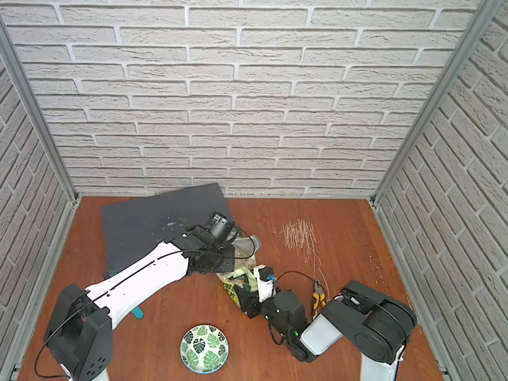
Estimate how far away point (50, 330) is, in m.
0.48
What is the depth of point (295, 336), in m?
0.76
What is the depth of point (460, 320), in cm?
85.9
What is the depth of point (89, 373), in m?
0.47
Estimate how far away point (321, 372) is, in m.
0.84
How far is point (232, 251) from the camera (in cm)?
75.9
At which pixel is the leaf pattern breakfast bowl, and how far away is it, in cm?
(204, 348), 85.8 cm
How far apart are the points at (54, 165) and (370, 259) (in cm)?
112.4
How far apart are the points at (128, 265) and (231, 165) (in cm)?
72.9
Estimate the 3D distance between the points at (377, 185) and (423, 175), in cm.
21.7
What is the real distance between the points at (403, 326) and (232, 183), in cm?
82.8
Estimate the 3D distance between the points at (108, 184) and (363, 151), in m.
0.93
